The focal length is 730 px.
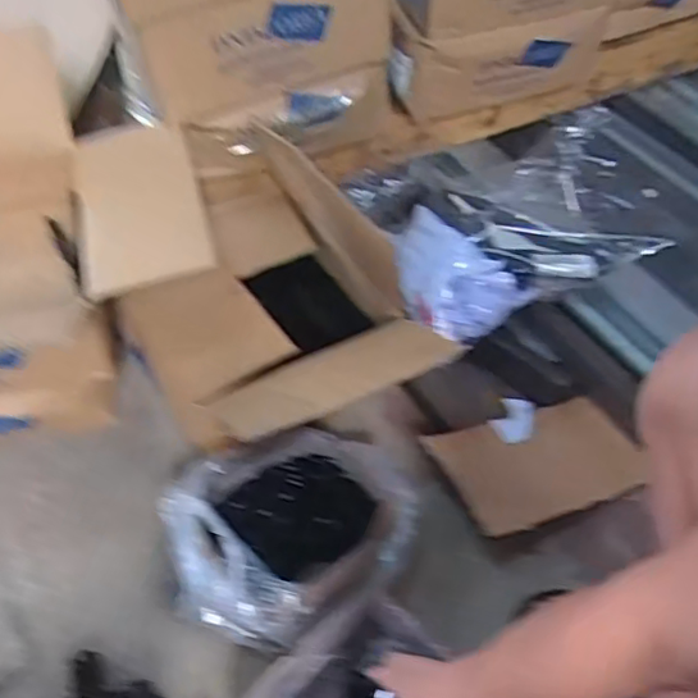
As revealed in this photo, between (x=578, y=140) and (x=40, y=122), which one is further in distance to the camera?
(x=578, y=140)

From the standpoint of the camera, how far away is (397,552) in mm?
773

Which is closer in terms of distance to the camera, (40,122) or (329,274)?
(40,122)

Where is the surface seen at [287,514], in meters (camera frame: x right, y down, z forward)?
(-0.072, 0.194, 0.837)

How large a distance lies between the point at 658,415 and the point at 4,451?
2.552 feet

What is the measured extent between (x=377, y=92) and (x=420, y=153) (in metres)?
0.18

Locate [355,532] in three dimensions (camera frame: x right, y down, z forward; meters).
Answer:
(0.007, 0.219, 0.854)

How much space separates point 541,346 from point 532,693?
58.3 cm

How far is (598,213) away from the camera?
97.6 cm

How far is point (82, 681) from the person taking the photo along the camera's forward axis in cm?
72.4

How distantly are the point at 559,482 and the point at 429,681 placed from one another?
347 millimetres

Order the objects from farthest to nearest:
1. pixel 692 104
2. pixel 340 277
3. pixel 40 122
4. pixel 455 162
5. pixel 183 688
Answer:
pixel 692 104 → pixel 455 162 → pixel 340 277 → pixel 40 122 → pixel 183 688

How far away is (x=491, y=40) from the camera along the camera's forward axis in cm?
104.0

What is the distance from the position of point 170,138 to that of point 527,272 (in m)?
0.48

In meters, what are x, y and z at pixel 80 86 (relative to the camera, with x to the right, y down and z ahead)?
(-0.452, -0.439, 1.221)

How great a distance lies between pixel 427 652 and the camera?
67.8 cm

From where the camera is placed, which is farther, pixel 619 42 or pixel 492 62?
pixel 619 42

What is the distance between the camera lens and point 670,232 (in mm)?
998

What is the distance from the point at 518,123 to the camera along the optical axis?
124.1 centimetres

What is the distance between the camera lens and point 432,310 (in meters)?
0.98

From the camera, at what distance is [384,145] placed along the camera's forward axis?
1.12 m

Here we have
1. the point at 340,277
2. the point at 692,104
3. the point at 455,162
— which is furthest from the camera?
the point at 692,104

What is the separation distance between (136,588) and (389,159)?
733 mm
